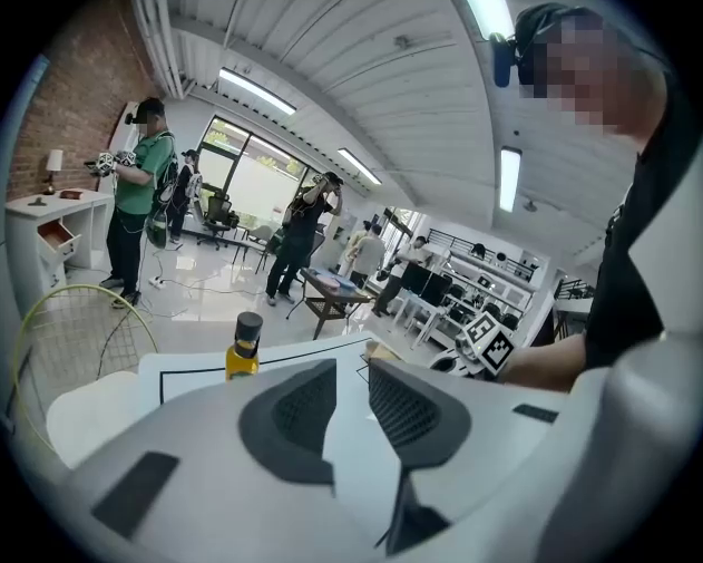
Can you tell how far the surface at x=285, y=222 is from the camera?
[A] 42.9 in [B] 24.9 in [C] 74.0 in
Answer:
[C]
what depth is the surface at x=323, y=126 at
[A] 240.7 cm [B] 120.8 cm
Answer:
[A]
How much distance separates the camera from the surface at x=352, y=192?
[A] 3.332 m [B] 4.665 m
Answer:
[B]
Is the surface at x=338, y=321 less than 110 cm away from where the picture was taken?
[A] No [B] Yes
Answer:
[A]
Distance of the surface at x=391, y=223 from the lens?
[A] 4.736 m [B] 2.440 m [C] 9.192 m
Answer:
[A]
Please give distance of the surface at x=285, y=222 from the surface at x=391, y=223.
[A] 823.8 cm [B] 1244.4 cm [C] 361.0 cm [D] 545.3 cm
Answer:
[C]
